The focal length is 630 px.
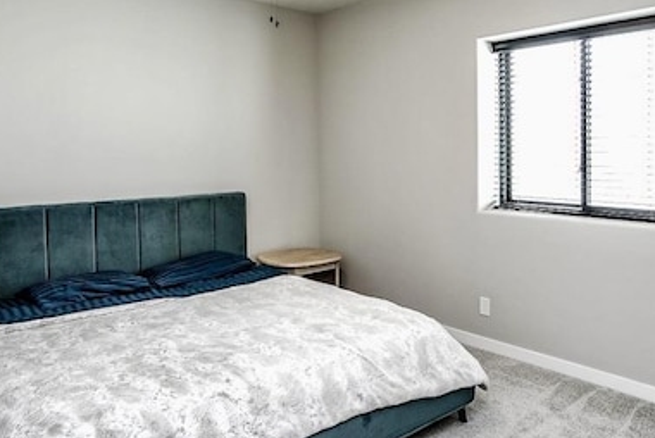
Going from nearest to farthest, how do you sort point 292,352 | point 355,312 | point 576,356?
1. point 292,352
2. point 355,312
3. point 576,356

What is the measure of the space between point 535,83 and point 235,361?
9.05ft

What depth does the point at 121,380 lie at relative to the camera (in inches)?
90.0

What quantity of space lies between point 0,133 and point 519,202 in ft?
11.0

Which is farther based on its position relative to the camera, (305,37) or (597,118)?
(305,37)

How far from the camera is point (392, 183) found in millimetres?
4880

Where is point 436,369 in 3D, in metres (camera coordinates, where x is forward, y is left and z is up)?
(2.94, -0.52, -0.72)

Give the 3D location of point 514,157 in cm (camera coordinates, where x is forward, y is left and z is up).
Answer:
(430, -126, 41)

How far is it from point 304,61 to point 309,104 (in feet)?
1.16

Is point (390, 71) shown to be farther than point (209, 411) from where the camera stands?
Yes

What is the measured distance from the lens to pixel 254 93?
504 cm

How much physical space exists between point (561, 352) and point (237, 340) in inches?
85.4

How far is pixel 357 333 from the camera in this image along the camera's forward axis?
287 cm

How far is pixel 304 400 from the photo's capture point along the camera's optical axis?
7.99 feet

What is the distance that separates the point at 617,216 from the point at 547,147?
0.66m

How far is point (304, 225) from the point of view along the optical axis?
544 centimetres

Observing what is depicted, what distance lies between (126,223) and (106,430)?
2381 millimetres

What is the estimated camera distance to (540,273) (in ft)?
12.9

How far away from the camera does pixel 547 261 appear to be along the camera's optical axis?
3899mm

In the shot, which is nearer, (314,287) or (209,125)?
(314,287)

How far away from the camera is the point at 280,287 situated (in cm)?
386

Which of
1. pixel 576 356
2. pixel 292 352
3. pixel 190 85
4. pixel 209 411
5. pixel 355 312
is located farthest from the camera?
pixel 190 85

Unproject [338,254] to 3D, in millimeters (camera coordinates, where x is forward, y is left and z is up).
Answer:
(5202, -92, -299)
